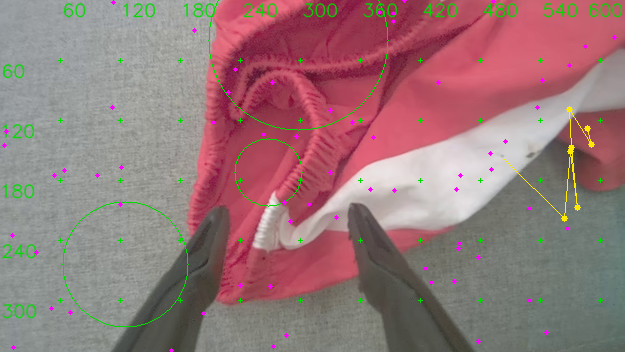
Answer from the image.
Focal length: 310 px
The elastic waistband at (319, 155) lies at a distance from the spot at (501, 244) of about 10.9 centimeters.
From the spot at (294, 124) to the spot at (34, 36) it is 14.8 centimeters.
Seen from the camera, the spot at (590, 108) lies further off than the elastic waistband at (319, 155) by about 3.2 centimeters.
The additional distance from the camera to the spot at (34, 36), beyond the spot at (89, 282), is 2.6 centimeters.
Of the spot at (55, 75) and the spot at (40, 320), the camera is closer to the spot at (40, 320).
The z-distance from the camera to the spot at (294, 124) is 14.3 centimeters.
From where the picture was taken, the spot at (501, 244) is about 15.4 centimeters away.
